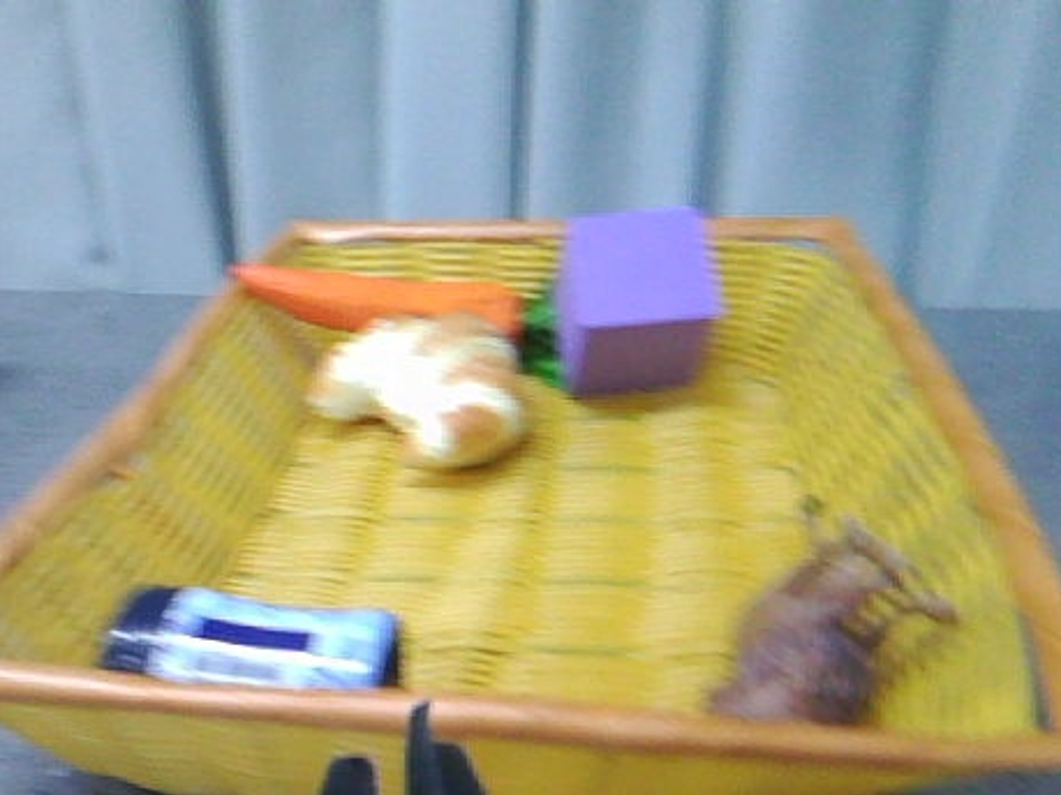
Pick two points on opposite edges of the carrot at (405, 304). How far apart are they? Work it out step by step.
Real size ≈ 12.9 cm
Opposite edges: (251, 293), (520, 313)
Size in pixels = √((520 - 251)² + (313 - 293)²) = 270 px
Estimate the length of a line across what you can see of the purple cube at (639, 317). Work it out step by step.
Real size ≈ 8.0 cm
Opposite edges: (631, 211), (645, 388)
Size in pixels = √((645 - 631)² + (388 - 211)²) = 178 px
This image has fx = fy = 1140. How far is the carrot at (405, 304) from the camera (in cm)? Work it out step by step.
Distance = focal length × real size / size in pixels = 1140 × 12.9 / 270 = 54.5 cm
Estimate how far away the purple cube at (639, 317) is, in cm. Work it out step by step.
Distance = focal length × real size / size in pixels = 1140 × 8.0 / 178 = 51.2 cm
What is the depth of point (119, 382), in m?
0.64
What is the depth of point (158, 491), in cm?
42.1
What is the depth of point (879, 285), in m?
0.48
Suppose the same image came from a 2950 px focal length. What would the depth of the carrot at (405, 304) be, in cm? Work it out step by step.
Distance = focal length × real size / size in pixels = 2950 × 12.9 / 270 = 140.9 cm
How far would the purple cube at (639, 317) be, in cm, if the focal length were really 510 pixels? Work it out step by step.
Distance = focal length × real size / size in pixels = 510 × 8.0 / 178 = 22.9 cm
